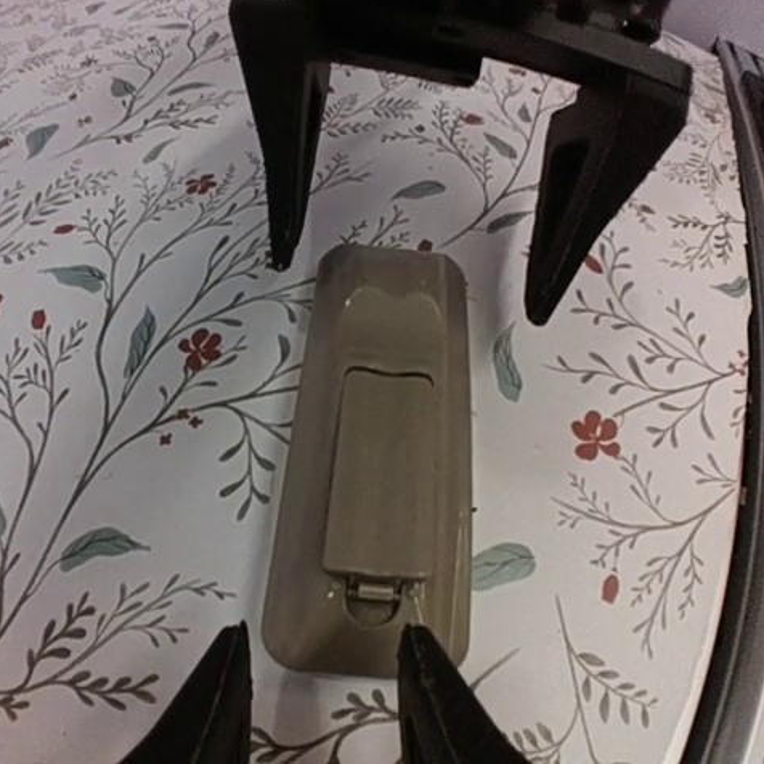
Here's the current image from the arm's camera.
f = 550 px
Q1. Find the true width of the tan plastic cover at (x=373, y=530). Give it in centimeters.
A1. Around 4.6 cm across.

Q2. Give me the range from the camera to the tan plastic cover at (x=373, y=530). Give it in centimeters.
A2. 11.6 cm, roughly.

